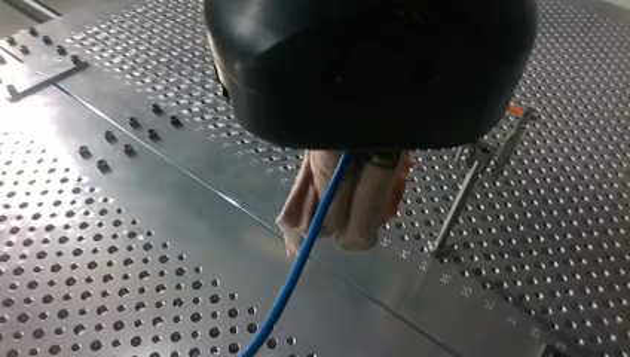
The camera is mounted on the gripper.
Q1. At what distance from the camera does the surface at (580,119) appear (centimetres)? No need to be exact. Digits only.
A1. 55

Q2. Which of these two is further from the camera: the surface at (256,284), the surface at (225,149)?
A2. surface at (225,149)

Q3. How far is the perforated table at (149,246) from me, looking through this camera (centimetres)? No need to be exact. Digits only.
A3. 40

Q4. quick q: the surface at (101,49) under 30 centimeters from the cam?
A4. no

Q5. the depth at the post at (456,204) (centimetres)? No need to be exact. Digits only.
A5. 36

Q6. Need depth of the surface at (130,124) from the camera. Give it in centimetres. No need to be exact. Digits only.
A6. 49

